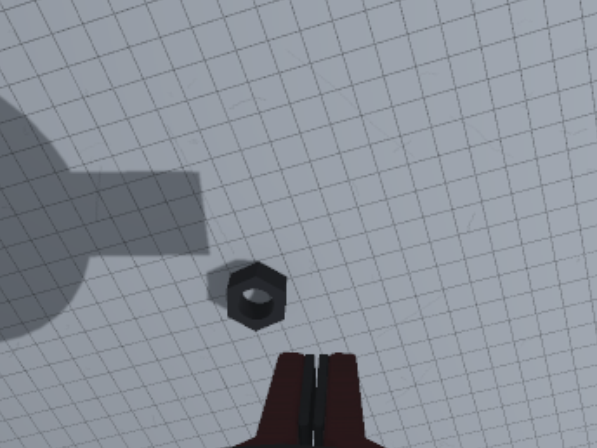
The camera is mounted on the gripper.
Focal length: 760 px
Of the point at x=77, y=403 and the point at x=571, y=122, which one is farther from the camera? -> The point at x=77, y=403.
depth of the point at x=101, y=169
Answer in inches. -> 8.0in.
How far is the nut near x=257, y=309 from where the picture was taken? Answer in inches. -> 8.6in.
